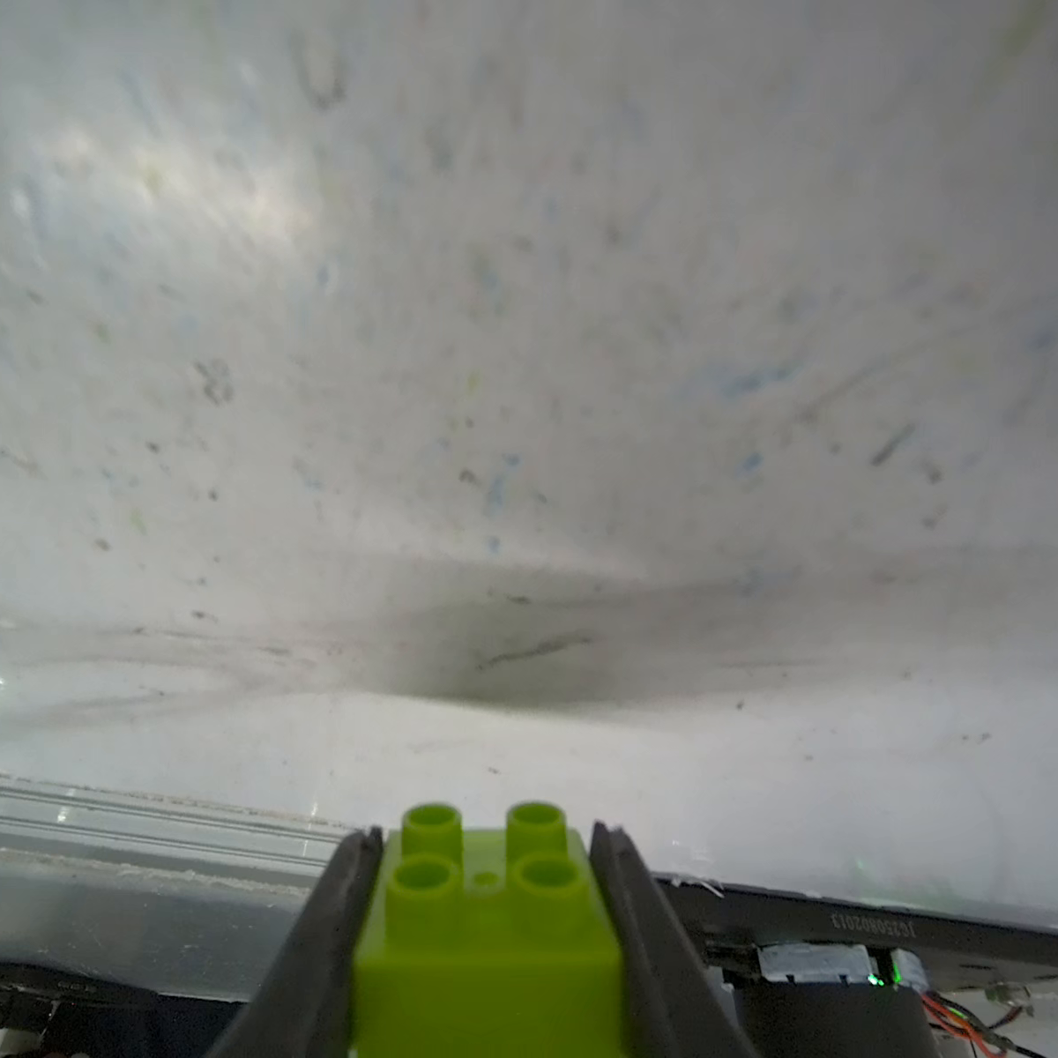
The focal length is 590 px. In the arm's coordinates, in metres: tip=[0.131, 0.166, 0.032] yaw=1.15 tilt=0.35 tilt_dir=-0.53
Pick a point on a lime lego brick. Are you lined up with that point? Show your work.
Lime lego brick: pixel (488, 942)
Spot straight below the gripper: (496, 722)
Error right in the picture ≈ 0.000 m
Error up in the picture ≈ 0.024 m, ignoring height (the point only appears below the landing spot because of the viewpoint)
Picture right, in the arm's axes = (cos(yaw), sin(yaw)) = (cos(1.15), sin(1.15)) = (0.408, 0.913)
Picture up, in the arm's axes = (-sin(yaw), cos(yaw)) = (-0.913, 0.408)
Move = error right × picture right + error up × picture up = 0.000 × (0.408, 0.913) + 0.024 × (-0.913, 0.408) = (-0.022, 0.010) m
New position = tip + move = (0.131, 0.166) + (-0.022, 0.010) = (0.109, 0.176) m
Distance to move = √((-0.022)² + 0.010²) = 0.024 m
Lined up (within 0.02 m)? 0.024 ≥ 0.02, so no
